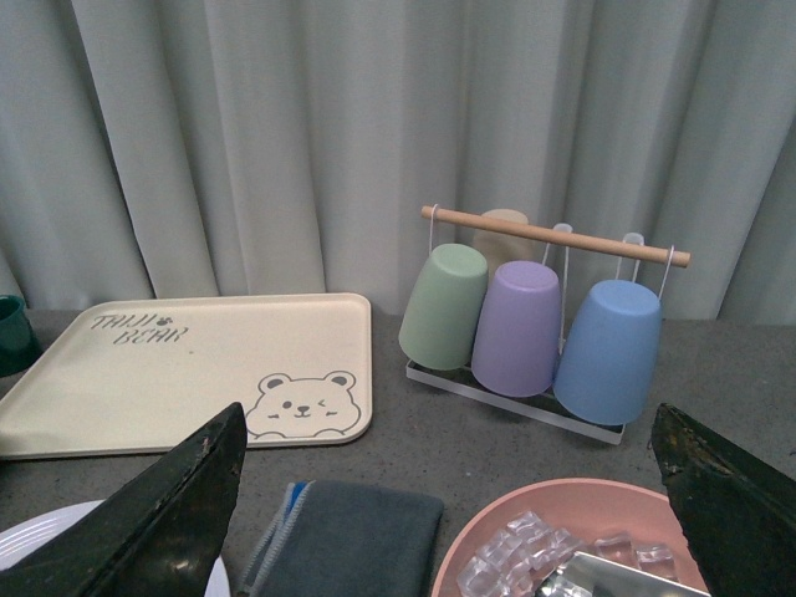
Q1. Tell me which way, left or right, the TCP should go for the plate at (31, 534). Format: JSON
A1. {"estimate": "left"}

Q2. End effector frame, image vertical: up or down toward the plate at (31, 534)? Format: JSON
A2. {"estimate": "down"}

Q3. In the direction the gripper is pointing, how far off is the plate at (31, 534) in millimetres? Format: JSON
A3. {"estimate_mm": 155}

